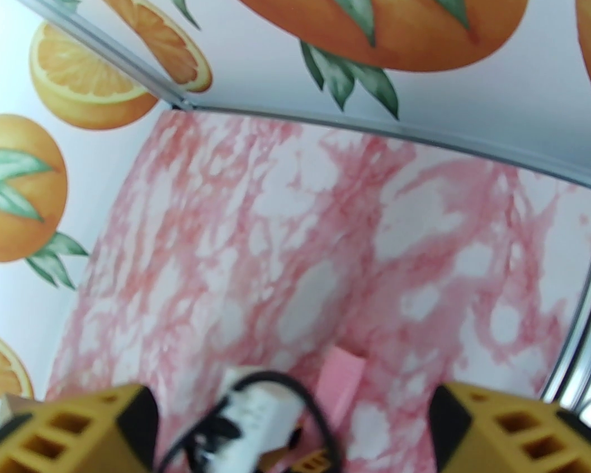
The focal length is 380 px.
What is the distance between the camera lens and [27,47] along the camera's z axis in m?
0.433

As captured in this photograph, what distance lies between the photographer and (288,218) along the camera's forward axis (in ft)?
1.267

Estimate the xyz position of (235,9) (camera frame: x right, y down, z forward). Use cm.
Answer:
(-6.1, -23.0, 32.2)

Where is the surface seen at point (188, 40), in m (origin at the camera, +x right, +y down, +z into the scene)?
(-0.143, -0.263, 0.433)

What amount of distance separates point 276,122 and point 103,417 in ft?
1.391

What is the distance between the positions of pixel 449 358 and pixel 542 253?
0.108 m

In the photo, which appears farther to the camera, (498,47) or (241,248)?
(241,248)

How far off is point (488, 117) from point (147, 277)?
1.520ft

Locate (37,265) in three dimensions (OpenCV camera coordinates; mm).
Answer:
(-493, 59, 578)

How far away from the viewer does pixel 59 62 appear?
49.1 centimetres

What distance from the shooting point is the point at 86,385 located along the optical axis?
51.2 centimetres

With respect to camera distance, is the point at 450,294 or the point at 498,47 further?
the point at 450,294

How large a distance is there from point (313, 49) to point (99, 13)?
14.65 inches

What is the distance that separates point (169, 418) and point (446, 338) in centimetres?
32.5

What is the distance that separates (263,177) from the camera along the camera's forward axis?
0.427 m

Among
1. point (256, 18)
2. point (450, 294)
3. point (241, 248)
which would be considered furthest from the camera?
point (241, 248)

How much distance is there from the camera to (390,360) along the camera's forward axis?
0.278 meters

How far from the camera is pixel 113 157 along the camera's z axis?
0.636 metres

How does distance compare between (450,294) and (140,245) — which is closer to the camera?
(450,294)

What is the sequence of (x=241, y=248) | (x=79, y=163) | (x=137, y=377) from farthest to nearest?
(x=79, y=163) → (x=137, y=377) → (x=241, y=248)

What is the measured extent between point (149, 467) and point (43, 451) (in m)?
0.035

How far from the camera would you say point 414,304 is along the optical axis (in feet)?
0.928

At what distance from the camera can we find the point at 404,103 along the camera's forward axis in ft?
1.167
